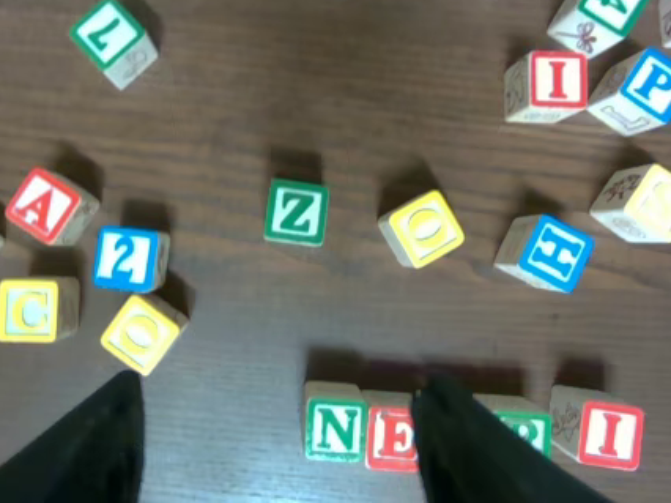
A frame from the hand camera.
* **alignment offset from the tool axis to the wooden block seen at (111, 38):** 8.3 centimeters left, 4.1 centimeters up.
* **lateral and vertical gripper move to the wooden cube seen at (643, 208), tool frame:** 18.7 centimeters right, 3.5 centimeters down.
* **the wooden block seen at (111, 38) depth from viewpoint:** 25.9 centimeters.
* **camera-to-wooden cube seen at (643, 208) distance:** 25.6 centimeters.
